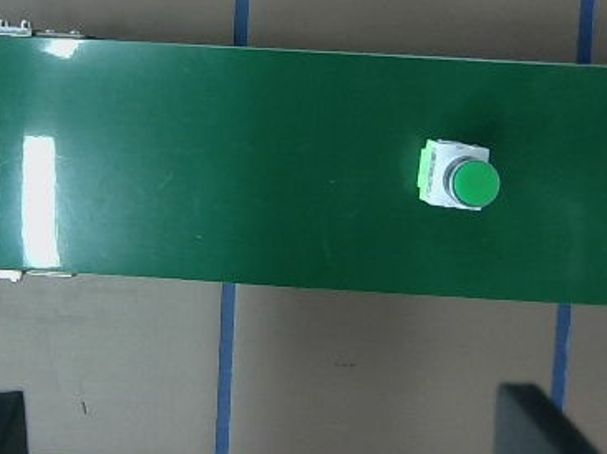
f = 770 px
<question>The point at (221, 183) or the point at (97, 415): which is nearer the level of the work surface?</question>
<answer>point at (97, 415)</answer>
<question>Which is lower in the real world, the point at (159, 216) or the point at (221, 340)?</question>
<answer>point at (221, 340)</answer>
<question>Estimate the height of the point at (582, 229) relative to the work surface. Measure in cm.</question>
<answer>7.1</answer>
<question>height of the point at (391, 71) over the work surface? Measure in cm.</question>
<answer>7.1</answer>
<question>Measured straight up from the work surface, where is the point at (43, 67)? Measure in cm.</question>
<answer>7.1</answer>
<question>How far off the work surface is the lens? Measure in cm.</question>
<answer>55.0</answer>
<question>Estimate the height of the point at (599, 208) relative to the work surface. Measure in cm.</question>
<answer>7.1</answer>
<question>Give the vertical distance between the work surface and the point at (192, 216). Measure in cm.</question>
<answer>7.1</answer>
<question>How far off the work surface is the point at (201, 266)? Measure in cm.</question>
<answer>7.2</answer>
